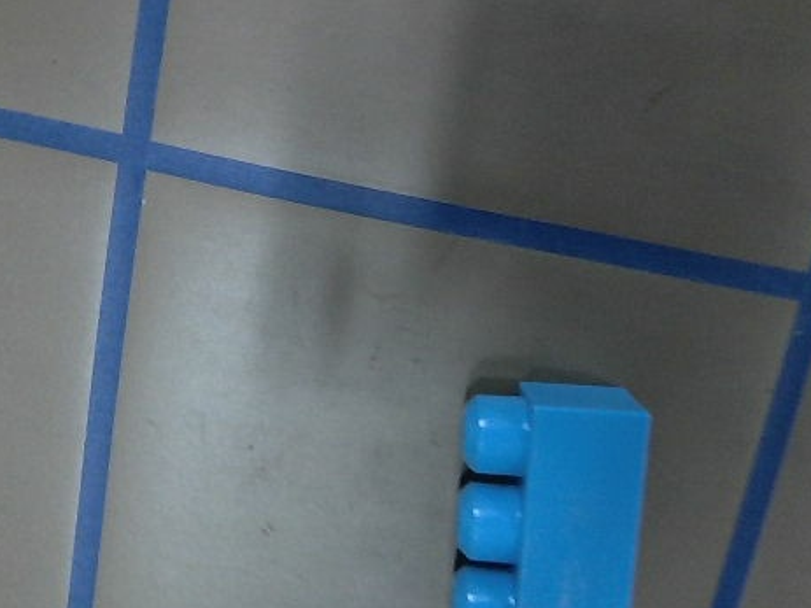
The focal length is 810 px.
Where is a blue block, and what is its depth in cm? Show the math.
Location: (564, 528)
Edges: (457, 519), (640, 536)
Apparent size = sqrt((640 - 457)**2 + (536 - 519)**2) = 184 px
Real size ~ 5.8 cm
Distance from the camera = focal length * real size / apparent size = 810 * 5.8 / 184 = 25.5 cm
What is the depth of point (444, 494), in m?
0.284
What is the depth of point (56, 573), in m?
0.300
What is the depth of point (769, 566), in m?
0.285
